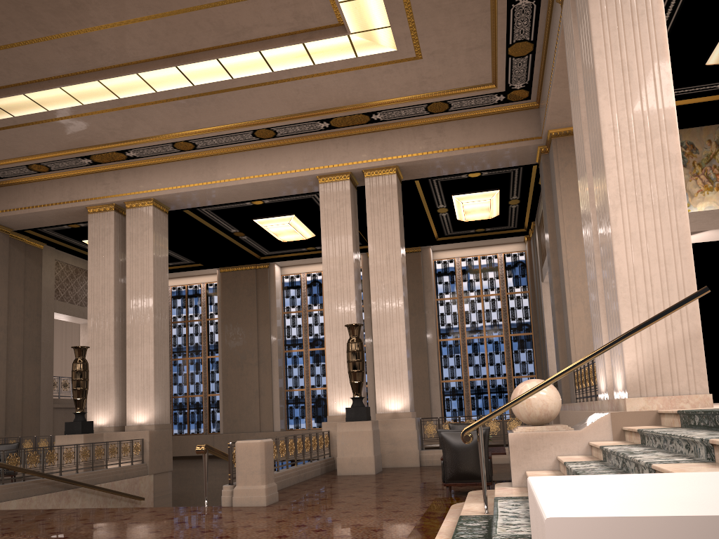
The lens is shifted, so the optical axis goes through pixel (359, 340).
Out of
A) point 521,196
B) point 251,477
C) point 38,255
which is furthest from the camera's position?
point 38,255

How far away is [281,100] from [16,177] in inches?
292

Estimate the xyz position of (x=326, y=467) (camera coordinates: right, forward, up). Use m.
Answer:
(-0.64, 11.92, -2.44)

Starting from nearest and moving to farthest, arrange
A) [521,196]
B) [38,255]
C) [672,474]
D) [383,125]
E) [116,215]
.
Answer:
[672,474] < [383,125] < [116,215] < [521,196] < [38,255]

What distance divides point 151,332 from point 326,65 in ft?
23.1

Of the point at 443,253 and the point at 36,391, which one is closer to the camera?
the point at 36,391

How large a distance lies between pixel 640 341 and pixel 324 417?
15495mm

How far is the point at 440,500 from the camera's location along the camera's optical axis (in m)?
7.44

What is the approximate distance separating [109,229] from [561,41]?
421 inches

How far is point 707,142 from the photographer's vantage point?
12.0 metres

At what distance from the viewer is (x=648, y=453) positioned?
4116 millimetres

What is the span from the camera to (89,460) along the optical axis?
41.3 ft

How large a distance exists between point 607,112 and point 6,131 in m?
12.2

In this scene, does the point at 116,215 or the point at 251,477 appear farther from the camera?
the point at 116,215

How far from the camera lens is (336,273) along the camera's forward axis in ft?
43.8

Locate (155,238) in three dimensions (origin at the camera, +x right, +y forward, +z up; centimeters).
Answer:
(-480, 1455, 241)

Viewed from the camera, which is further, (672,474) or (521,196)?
(521,196)

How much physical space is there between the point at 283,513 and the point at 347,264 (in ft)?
24.0

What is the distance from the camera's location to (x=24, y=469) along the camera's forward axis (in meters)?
9.71

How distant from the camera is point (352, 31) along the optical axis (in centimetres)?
1014

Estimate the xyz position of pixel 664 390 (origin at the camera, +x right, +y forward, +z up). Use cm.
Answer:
(283, 574, -47)

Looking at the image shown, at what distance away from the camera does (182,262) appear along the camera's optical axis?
20987mm

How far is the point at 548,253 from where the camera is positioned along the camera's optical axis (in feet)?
42.1
